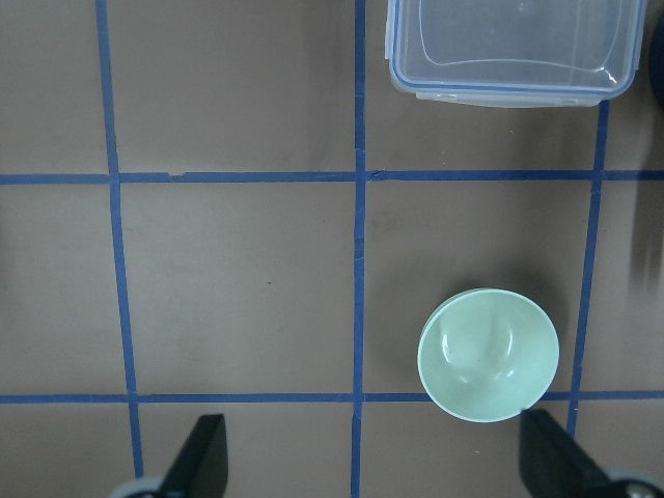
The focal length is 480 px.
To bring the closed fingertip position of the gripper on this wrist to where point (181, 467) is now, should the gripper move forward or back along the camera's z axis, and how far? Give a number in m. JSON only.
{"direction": "back", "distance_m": 0.045}

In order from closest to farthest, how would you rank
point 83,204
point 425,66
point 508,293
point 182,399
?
1. point 425,66
2. point 508,293
3. point 83,204
4. point 182,399

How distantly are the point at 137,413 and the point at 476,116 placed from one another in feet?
1.541

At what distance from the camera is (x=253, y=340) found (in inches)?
19.99

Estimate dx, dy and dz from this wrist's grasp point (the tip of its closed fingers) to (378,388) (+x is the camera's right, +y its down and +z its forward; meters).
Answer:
(0.036, 0.091, 0.360)

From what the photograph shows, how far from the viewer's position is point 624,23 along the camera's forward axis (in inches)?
14.95

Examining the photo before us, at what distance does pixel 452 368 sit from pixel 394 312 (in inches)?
3.34

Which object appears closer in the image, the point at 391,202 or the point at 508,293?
the point at 508,293

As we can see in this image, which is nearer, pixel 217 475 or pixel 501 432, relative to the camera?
pixel 217 475

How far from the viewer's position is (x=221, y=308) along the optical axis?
500 mm

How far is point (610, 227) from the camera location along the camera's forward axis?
48.7 cm

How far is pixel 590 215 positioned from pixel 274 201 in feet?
1.045

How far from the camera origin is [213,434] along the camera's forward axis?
0.132 meters

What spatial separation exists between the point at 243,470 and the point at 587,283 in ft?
1.388

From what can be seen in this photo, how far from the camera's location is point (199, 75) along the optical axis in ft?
1.496

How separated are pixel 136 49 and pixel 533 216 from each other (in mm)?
418

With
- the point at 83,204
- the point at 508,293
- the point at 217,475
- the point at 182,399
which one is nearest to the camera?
the point at 217,475

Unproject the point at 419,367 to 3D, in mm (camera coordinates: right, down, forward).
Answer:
(81, 111, 455)

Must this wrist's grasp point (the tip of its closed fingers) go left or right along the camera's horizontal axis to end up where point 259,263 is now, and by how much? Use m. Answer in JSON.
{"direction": "left", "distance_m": 0.087}

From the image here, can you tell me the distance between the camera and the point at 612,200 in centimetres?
48.2

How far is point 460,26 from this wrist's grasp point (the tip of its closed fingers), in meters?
0.332

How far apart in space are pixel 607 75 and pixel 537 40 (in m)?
0.064

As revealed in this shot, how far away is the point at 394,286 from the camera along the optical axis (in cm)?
49.8

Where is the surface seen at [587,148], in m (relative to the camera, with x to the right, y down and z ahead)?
(0.250, -0.100, 0.472)

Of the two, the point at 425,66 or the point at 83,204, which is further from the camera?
the point at 83,204

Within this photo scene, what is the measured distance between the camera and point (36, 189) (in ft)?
1.559

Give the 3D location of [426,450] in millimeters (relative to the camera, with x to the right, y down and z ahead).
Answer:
(104, 222, 535)
